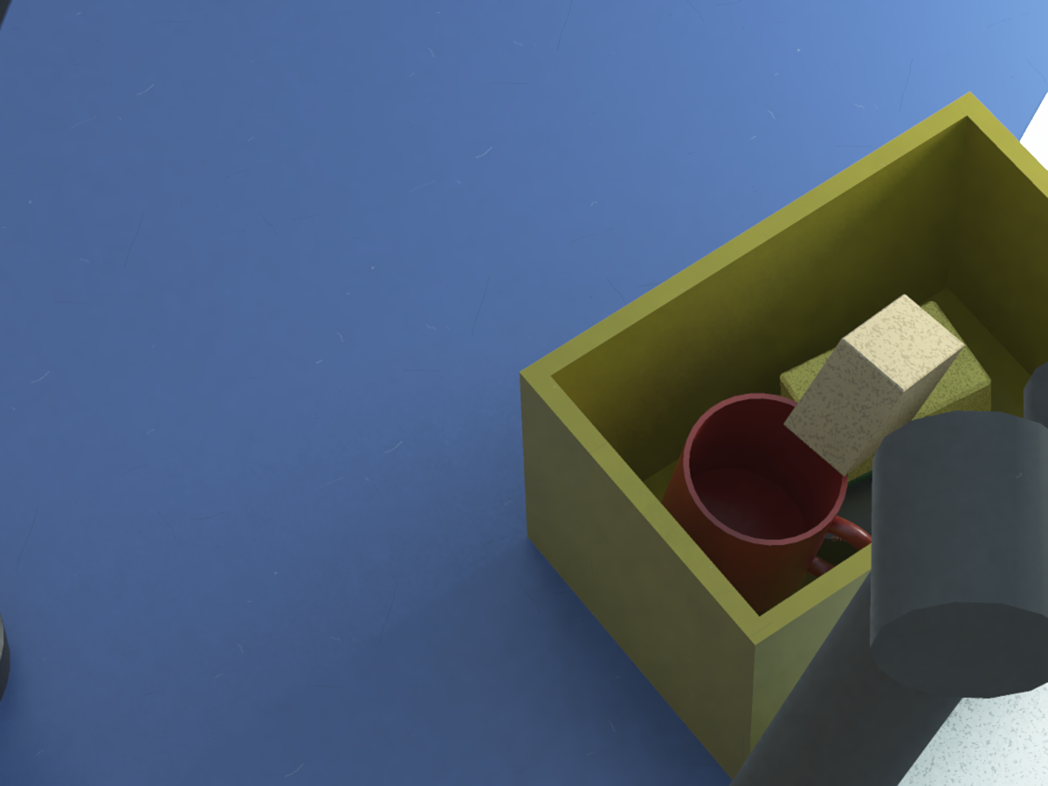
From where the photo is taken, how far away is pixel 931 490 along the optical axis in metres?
1.63

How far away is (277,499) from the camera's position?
7.367 feet

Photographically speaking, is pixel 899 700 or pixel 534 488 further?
pixel 534 488

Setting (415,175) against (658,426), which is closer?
(658,426)

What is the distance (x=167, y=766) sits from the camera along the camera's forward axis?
2159 mm

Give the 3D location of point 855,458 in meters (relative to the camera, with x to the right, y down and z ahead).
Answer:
(0.171, 0.034, 2.082)

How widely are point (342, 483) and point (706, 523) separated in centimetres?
25.4

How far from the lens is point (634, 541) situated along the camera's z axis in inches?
81.57

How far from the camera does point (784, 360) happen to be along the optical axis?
2.24m

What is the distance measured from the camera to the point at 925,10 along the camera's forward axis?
7.925 ft

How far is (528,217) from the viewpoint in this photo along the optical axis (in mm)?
2342

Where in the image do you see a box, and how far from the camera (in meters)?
(873,383), 2.059 meters

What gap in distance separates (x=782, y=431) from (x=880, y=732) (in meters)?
0.44

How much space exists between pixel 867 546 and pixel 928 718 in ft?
1.04

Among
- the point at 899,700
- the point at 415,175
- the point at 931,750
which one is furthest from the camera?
the point at 415,175

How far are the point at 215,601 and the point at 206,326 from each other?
0.18 m

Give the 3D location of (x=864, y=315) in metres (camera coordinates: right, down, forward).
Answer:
(0.191, -0.043, 2.265)

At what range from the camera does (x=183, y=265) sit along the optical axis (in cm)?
233.1
